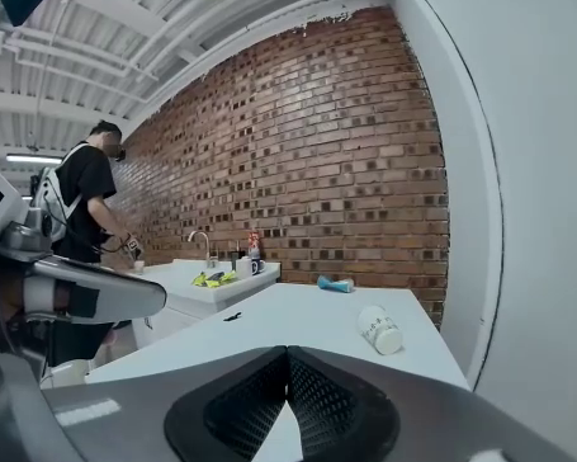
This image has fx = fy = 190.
the spot at pixel column 188, row 170–the cup near column 378, row 329 distance (inches) ... 63.2
the spot at pixel column 345, row 269–the spot at pixel column 378, row 216 distance (inches) ... 11.6
the spot at pixel column 355, row 202–the spot at pixel column 402, row 218 distance (inches) ... 8.9
the spot at pixel column 370, row 121–the spot at pixel column 392, row 267 distance (inches) ... 27.9
the spot at pixel column 345, row 269 vs the cup near column 378, row 329 depth delta (inches) ... 23.2
camera range to the spot at pixel column 402, row 218 (inches) ... 31.1
